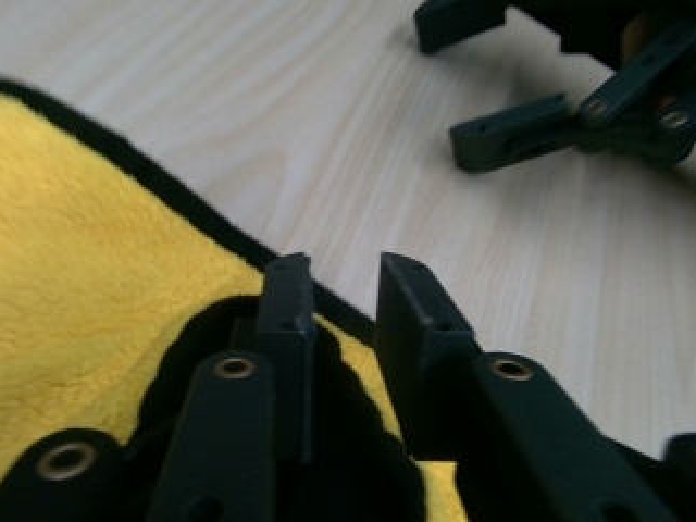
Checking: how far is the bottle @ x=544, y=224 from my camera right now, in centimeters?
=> I can't spot any bottle.
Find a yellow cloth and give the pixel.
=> x=5, y=294
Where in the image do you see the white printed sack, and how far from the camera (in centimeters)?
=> The camera can't see the white printed sack from here.
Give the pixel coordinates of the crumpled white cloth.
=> This photo doesn't show any crumpled white cloth.
